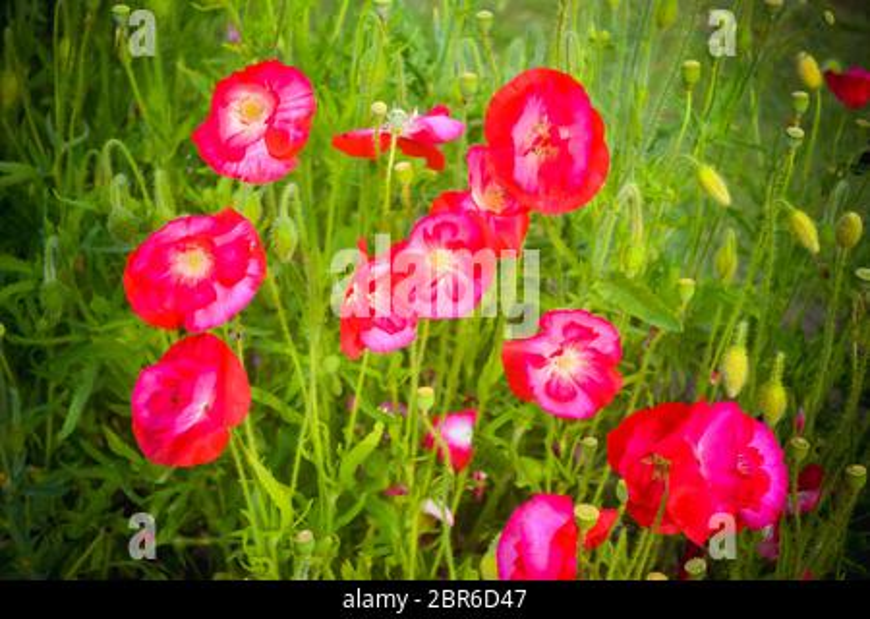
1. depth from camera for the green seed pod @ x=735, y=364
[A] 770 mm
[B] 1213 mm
A
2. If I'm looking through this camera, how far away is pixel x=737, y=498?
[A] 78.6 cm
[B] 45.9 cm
A
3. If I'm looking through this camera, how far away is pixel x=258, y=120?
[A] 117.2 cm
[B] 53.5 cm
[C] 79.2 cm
C
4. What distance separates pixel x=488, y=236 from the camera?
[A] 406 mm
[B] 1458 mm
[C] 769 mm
C
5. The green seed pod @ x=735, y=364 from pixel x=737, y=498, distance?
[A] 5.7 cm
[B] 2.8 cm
A
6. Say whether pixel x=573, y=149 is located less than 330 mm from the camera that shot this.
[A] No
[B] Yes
A
